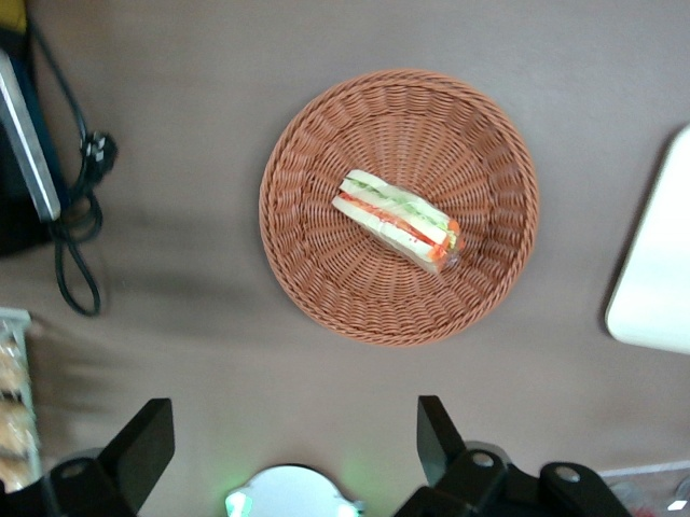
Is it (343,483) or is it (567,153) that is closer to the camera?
(567,153)

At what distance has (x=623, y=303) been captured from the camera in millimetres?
512

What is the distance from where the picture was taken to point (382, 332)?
0.48 metres

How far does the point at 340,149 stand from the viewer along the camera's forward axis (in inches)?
18.18

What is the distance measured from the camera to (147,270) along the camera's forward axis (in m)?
0.52

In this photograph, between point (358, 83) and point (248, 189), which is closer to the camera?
point (358, 83)

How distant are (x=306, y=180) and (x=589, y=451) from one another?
1.756 ft

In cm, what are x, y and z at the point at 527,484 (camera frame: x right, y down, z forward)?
(4.5, 5.5, 10.3)

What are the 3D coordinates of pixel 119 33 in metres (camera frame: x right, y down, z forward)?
(-0.246, -0.247, 0.446)

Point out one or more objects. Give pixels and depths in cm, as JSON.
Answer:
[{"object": "basket", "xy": [399, 208], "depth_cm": 39.8}]

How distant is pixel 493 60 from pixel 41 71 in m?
0.49

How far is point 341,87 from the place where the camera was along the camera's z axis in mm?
406

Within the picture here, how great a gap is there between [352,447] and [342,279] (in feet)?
0.84

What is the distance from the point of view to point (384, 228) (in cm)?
40.2

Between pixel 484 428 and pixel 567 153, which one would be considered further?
pixel 484 428

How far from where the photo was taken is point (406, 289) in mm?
502

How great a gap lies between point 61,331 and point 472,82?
1.957 feet

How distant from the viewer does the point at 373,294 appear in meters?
0.51
